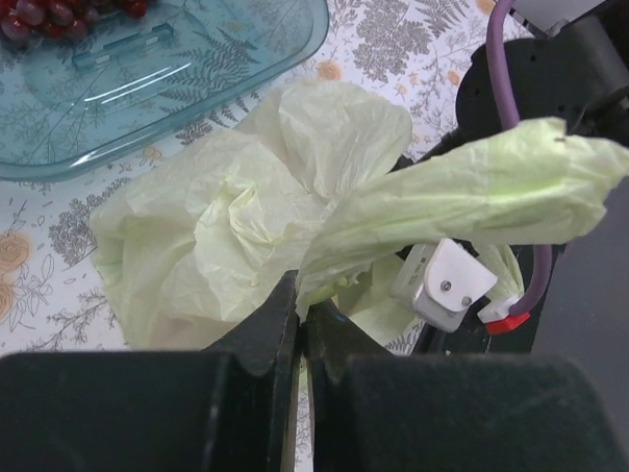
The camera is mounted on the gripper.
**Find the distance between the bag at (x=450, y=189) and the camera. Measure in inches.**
About 3.2 inches

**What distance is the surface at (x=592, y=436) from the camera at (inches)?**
About 1.2 inches

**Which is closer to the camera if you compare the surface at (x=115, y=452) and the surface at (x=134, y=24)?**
The surface at (x=115, y=452)

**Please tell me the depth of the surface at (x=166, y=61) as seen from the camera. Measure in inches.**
About 16.2 inches

